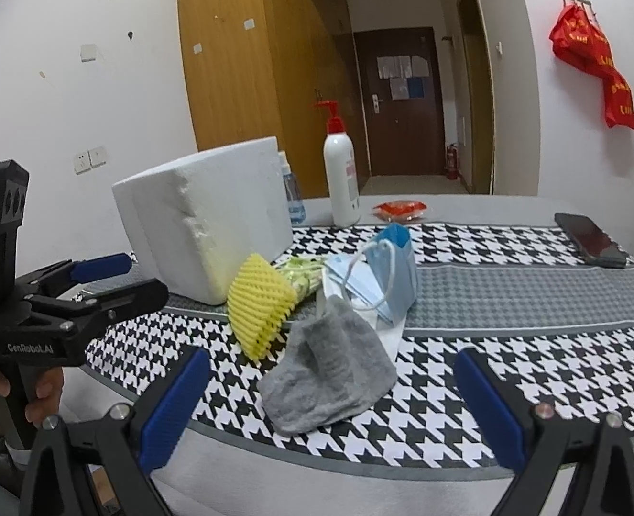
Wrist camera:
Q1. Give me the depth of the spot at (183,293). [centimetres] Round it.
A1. 34 cm

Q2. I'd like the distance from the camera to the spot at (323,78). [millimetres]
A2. 2003 mm

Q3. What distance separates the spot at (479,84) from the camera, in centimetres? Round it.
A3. 201 cm

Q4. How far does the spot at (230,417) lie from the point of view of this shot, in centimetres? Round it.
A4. 19 cm

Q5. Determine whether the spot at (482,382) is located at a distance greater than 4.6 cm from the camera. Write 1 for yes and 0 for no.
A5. 1

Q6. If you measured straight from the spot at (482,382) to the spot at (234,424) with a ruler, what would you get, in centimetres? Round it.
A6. 17 cm

